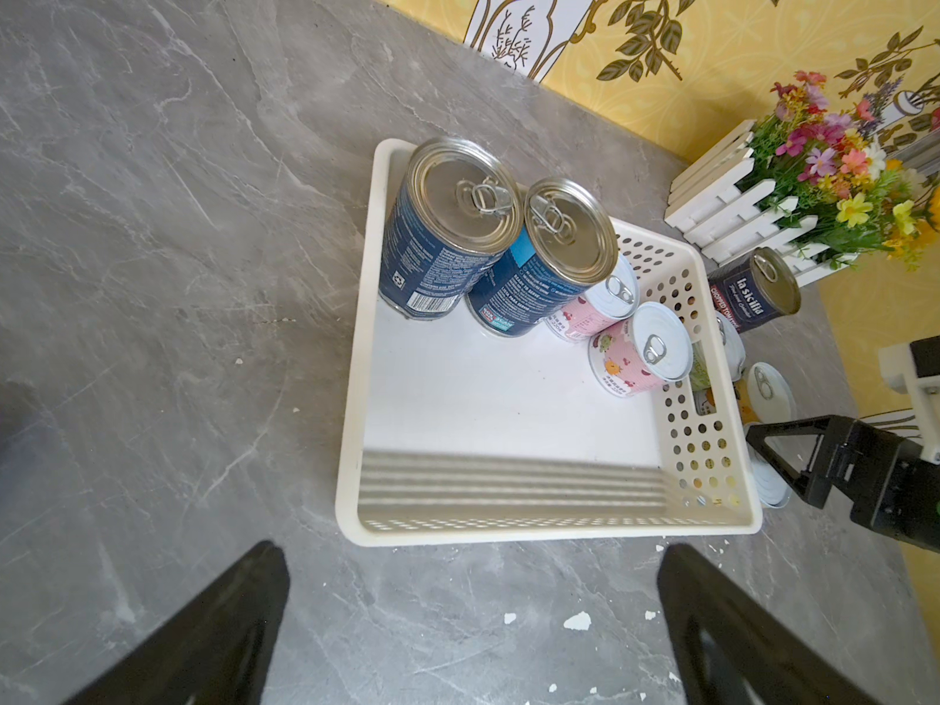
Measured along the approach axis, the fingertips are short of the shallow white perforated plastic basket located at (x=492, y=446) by 19.9 cm.
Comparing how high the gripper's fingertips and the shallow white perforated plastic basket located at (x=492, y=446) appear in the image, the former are lower.
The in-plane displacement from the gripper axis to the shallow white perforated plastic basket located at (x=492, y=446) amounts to 2.3 cm to the right and 13.8 cm down.
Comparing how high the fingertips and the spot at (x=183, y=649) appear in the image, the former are higher.
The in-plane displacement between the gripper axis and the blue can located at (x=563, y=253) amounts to 7.2 cm to the right and 1.2 cm up.
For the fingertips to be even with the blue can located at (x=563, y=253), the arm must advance 22.2 cm.
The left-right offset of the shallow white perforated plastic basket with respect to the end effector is 2.3 cm to the right.
